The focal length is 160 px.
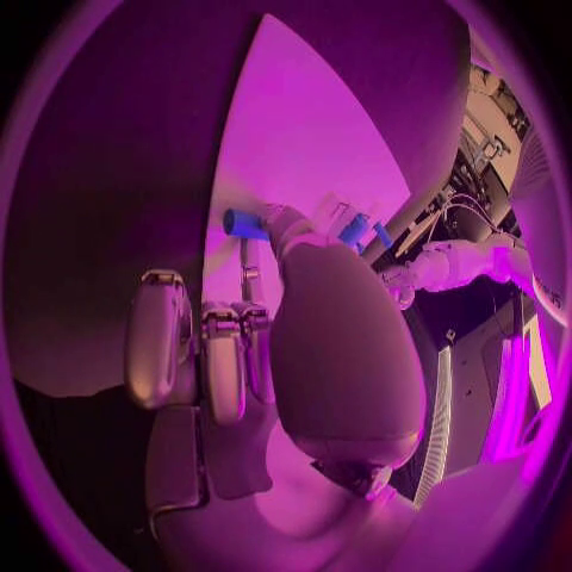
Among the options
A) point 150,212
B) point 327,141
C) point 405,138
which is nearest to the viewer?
point 150,212

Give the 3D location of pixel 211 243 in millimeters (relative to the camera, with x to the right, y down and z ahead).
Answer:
(-54, -25, 113)

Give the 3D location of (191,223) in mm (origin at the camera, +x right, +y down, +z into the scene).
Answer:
(-61, -34, 95)

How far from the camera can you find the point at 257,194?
4.13 inches

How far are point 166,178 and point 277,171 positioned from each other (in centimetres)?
6.9

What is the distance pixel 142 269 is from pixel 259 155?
106 millimetres

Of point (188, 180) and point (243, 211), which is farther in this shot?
point (243, 211)

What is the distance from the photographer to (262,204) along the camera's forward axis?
4.47 inches

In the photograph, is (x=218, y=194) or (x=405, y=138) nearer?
(x=218, y=194)

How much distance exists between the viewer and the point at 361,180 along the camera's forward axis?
0.495 ft

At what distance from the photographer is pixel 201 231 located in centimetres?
10.5

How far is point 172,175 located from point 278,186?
71mm

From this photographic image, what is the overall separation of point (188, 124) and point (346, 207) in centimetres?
15.0

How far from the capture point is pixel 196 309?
0.565 feet

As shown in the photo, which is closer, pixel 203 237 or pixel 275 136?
pixel 275 136

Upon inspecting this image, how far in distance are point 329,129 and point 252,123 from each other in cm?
5.7

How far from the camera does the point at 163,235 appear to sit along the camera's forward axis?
88 millimetres

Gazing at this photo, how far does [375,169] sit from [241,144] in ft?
0.51

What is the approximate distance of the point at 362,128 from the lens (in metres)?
0.10

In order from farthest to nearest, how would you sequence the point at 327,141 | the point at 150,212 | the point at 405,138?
1. the point at 405,138
2. the point at 327,141
3. the point at 150,212

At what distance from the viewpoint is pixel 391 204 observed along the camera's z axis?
0.818 ft

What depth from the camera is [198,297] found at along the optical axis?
15.8 cm

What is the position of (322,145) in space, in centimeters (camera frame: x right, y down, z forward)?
(2.9, -8.1, 9.8)
